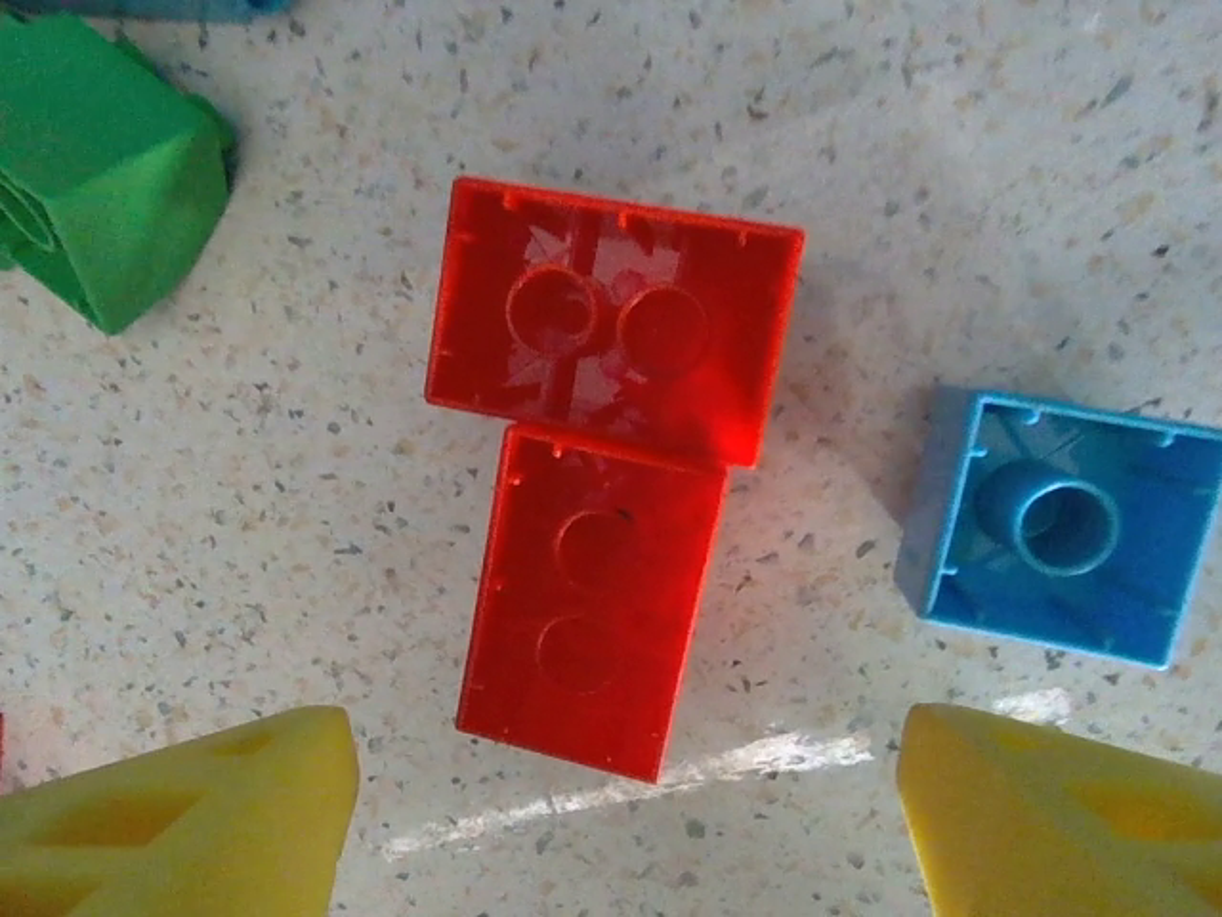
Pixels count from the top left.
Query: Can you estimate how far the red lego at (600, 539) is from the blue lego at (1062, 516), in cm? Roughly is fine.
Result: 7
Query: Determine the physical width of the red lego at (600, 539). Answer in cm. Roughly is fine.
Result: 3
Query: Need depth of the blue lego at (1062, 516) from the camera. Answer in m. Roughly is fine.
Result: 0.11
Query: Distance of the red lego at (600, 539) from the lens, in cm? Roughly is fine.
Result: 11
